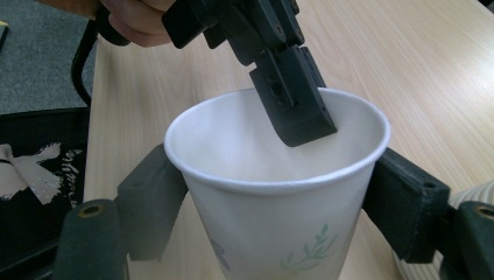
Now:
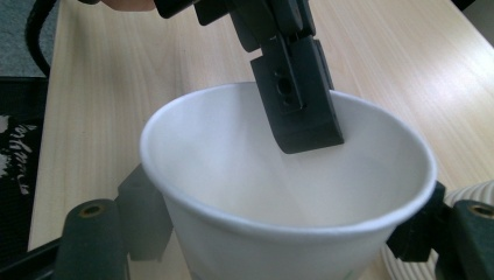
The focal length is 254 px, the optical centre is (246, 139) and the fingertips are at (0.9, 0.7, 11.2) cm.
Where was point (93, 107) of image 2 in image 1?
[125, 132]
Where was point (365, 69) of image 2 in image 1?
[374, 76]
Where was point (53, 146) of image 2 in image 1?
[94, 167]
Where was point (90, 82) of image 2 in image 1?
[122, 110]
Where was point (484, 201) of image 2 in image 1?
[491, 202]
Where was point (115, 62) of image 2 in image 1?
[142, 92]
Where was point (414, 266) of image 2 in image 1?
[423, 268]
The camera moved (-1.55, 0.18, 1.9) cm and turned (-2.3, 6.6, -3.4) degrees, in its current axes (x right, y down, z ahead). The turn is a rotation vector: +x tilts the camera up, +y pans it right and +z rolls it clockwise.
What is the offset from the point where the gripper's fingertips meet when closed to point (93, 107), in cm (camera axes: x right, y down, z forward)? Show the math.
Same point in image 1: (125, 132)
Lens distortion: small
With the camera's turn undone = (125, 132) rotated by (2.3, -6.6, 3.4) degrees = (87, 112)
Shift in x = 87 − 93 = -6 px, too small to triangulate
Depth ≈ 17.5 cm
Right of the camera = (x − centre x) × depth / focal length = (93 − 246) × 17.5 / 254 = -10.5 cm
Down from the camera = (y − centre y) × depth / focal length = (107 − 139) × 17.5 / 254 = -2.2 cm
Offset = (right, down, depth) − fingertips = (-10.5, -2.2, 17.5) − (0.9, 0.7, 11.2) = (-11.4, -2.9, 6.3) cm
Between the fingers? no
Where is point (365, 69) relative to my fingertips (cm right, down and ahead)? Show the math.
Same point in image 1: (374, 76)
Lens distortion: small
With the camera's turn undone = (374, 76) rotated by (2.3, -6.6, 3.4) degrees = (344, 75)
Shift in x = 344 − 365 = -21 px
Pixels from centre = 344 − 246 = 98 px
Depth = (focal length × move right − pixels from centre × move ahead) / shift = (254 × (-1.55) − 98 × 1.9) / (-21) = (-393.7 − 186.2) / (-21) = -579.9 / (-21) = 27.6 cm
Right of the camera = (x − centre x) × depth / focal length = (365 − 246) × 27.6 / 254 = 12.9 cm
Down from the camera = (y − centre y) × depth / focal length = (69 − 139) × 27.6 / 254 = -7.6 cm
Offset = (right, down, depth) − fingertips = (12.9, -7.6, 27.6) − (0.9, 0.7, 11.2) = (12.0, -8.3, 16.4) cm
Between the fingers? no
